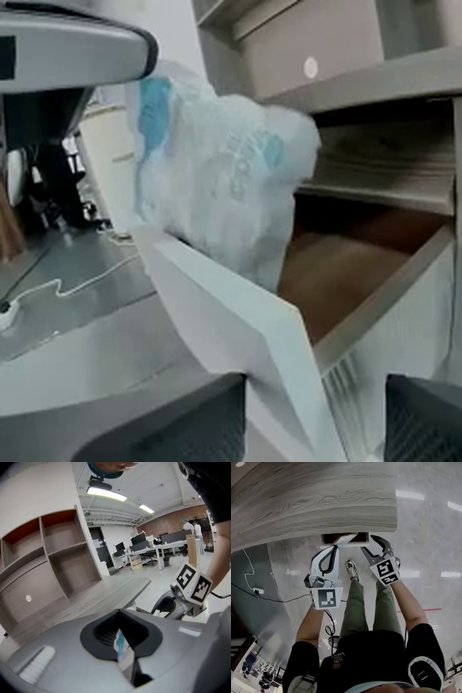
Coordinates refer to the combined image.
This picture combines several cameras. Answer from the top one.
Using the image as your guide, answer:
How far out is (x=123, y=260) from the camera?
144.0cm

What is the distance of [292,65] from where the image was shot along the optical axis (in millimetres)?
710

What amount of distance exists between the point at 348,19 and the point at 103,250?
159.4 cm

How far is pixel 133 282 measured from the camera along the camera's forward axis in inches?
45.70

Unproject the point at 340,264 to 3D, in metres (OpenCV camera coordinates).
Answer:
(0.086, 0.027, 0.229)

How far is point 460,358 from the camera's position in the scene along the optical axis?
0.133 meters

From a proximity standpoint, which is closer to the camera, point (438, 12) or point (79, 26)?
point (79, 26)

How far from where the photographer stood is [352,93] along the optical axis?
0.091 m

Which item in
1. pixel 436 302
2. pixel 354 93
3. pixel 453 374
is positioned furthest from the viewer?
pixel 453 374

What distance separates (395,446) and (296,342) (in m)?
0.059

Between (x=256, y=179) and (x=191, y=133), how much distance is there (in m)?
0.040

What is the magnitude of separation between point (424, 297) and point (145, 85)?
16.4 cm

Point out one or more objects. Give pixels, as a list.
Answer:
- open drawer [362, 254]

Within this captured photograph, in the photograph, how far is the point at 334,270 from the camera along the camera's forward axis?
0.225 metres

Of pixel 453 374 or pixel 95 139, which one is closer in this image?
pixel 453 374

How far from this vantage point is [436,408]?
0.217ft

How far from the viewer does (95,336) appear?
34.44 inches

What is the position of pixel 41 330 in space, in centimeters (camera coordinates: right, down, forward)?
(-65.9, 32.9, 98.6)
